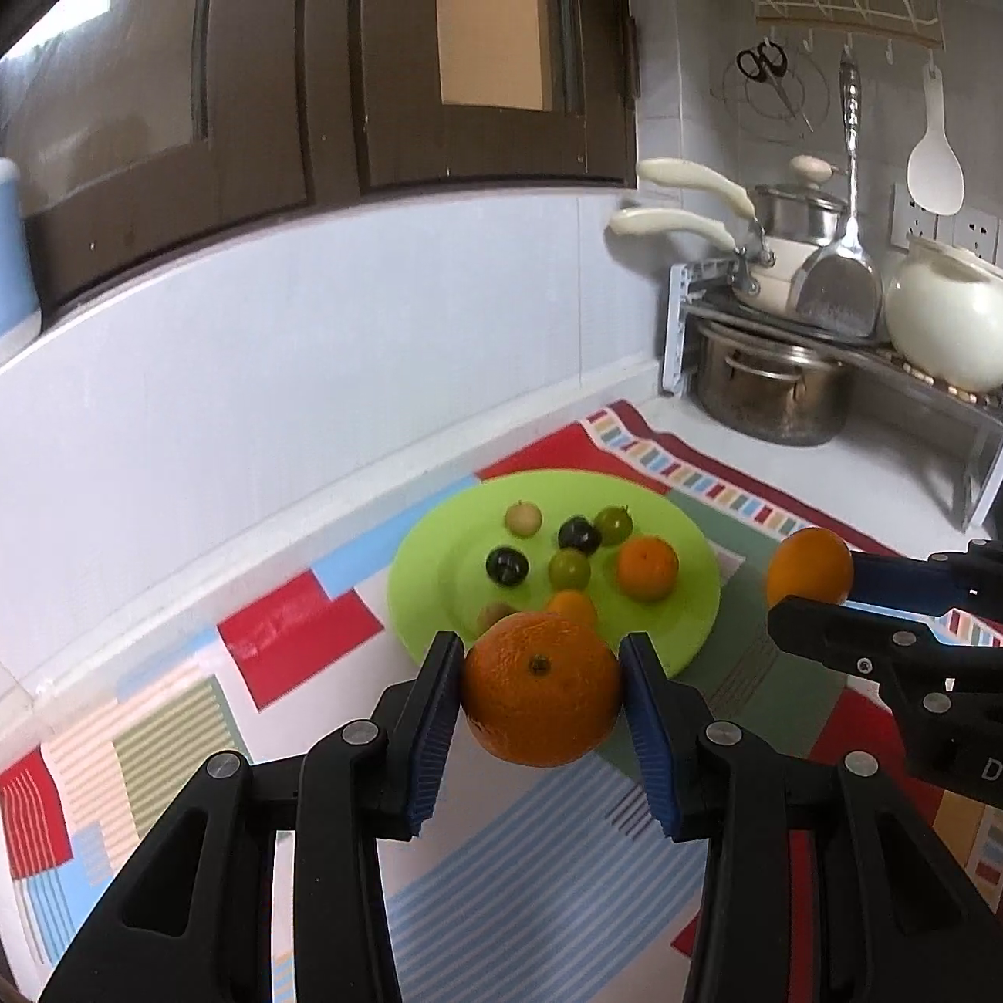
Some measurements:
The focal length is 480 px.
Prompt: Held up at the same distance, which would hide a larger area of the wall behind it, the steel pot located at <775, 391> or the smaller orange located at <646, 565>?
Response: the steel pot

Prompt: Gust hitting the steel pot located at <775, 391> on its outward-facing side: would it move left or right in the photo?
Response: left

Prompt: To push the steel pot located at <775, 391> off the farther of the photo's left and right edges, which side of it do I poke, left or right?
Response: right

